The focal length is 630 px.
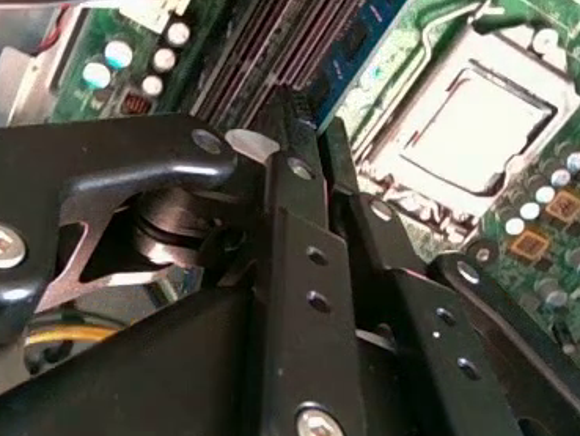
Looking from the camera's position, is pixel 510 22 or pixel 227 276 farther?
pixel 510 22

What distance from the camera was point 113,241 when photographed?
0.363 ft

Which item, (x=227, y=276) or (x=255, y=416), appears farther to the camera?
(x=227, y=276)

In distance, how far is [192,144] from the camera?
0.371ft

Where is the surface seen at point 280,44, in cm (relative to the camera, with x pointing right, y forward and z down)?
(-0.3, 17.8, -5.0)

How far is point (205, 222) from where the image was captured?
0.12m

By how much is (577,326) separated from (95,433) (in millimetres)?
233

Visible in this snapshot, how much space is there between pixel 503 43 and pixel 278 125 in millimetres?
77

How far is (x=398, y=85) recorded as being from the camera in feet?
0.62

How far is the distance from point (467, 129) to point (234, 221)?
0.344 ft

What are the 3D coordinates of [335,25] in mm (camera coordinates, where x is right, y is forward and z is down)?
(13, 174, -54)

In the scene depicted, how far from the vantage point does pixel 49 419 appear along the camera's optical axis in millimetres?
62

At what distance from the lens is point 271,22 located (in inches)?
6.77

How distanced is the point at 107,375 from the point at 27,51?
0.15m

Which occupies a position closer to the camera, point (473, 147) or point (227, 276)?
point (227, 276)

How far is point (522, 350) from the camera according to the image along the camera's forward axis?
110 millimetres

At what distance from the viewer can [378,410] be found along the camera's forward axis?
0.277ft

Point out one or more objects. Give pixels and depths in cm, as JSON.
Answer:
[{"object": "processor socket", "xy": [469, 123], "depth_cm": 19.3}]
